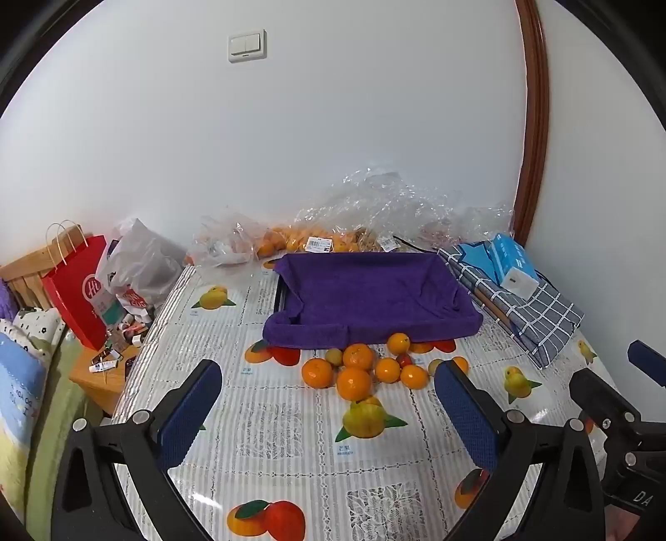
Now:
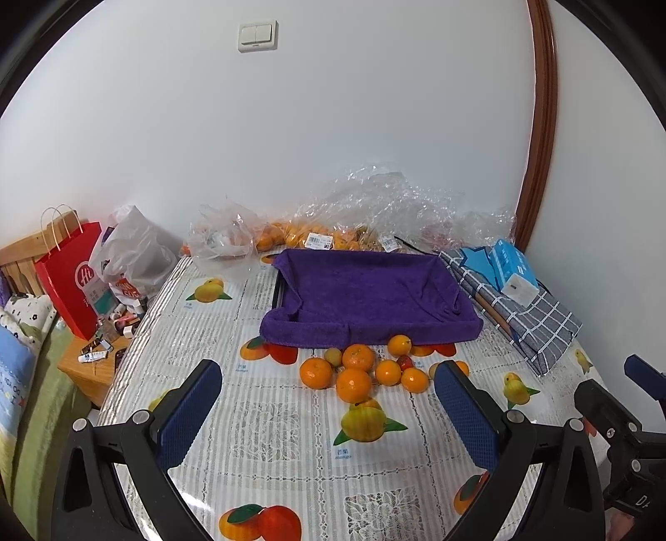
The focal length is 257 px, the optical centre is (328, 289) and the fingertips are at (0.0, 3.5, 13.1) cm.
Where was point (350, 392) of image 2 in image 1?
[350, 390]
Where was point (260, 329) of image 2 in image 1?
[263, 333]
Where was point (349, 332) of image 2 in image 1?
[349, 332]
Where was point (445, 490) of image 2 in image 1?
[445, 484]
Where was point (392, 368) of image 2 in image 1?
[391, 365]
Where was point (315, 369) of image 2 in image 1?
[316, 370]
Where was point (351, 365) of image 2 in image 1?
[351, 364]
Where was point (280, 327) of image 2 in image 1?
[282, 330]
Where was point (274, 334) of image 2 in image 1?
[276, 337]
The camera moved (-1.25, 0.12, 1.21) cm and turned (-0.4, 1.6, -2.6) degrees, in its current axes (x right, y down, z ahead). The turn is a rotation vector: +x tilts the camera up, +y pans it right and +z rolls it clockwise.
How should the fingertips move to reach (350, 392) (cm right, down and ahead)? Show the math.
Match in image 1: (350, 390)
Lens distortion: small
Corrected for the turn = (350, 390) rotated by (0.4, -1.6, 2.6) degrees = (338, 388)
Parallax in x = 338 - 350 = -12 px
Pixels from centre = 338 - 328 = 10 px
Depth = (focal length · move right - pixels from centre · move ahead) / parallax = (257 · (-1.25) - 10 · 1.21) / (-12) = (-321.25 - 12.1) / (-12) = -333.35 / (-12) = 27.8 cm
Right of the camera ≈ 2.5 cm
Down from the camera ≈ 11.9 cm
Offset = (right, down, depth) - fingertips = (2.5, 11.9, 27.8) - (0.0, 3.5, 13.1) = (2.5, 8.4, 14.7) cm
Between the fingers? no
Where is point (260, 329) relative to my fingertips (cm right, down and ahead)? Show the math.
Match in image 1: (263, 333)
Lens distortion: small
Corrected for the turn = (263, 333) rotated by (0.4, -1.6, 2.6) degrees = (253, 328)
Parallax in x = 253 - 260 = -7 px, too small to triangulate
Depth by eye ≈ 35.1 cm
Right of the camera ≈ -9.7 cm
Down from the camera ≈ 5.8 cm
Offset = (right, down, depth) - fingertips = (-9.7, 5.8, 35.1) - (0.0, 3.5, 13.1) = (-9.7, 2.3, 22.0) cm
Between the fingers? no
